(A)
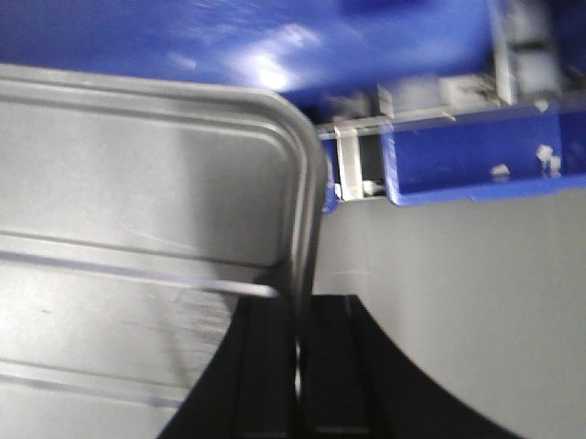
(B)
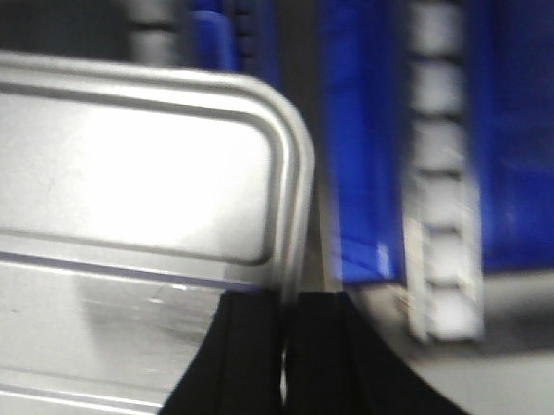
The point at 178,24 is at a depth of 10.3 inches.
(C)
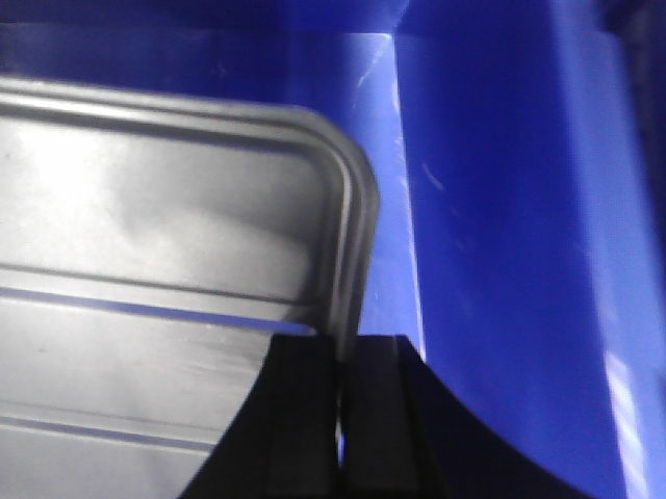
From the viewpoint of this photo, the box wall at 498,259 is 9.5 inches away.
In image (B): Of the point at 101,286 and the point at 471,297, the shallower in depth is the point at 101,286.
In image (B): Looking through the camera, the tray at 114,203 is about 4.8 inches away.
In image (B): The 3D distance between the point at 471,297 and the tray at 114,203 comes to 9.2 inches.
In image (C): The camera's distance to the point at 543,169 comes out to 8.1 inches.
